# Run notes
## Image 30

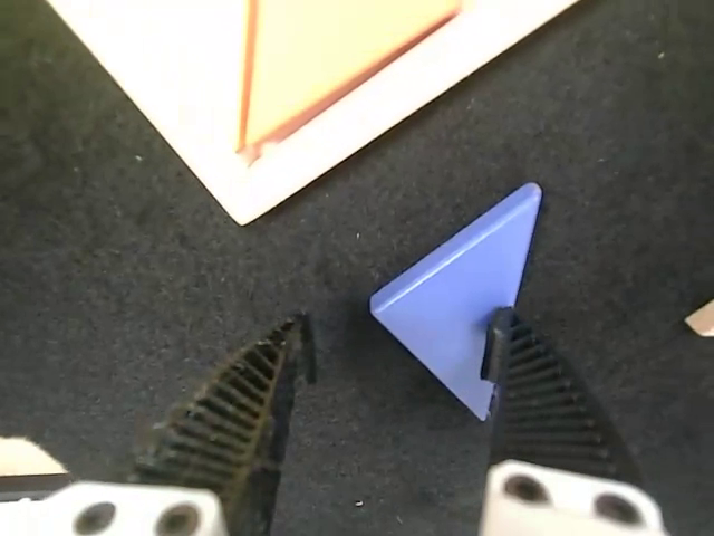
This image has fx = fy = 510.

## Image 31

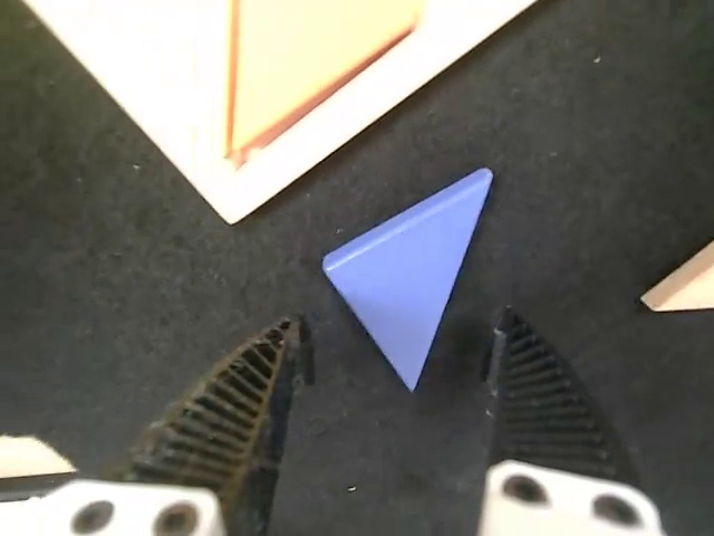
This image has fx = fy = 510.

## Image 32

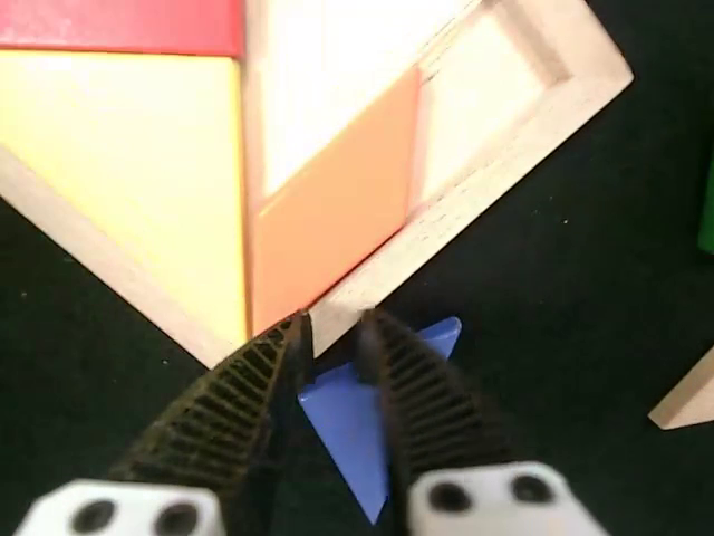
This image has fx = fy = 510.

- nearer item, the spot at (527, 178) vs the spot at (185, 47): the spot at (185, 47)
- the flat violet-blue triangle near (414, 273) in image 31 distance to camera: 13.6 centimetres
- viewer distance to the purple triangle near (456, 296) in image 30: 12.8 centimetres
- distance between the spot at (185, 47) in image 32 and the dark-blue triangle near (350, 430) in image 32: 10.3 centimetres
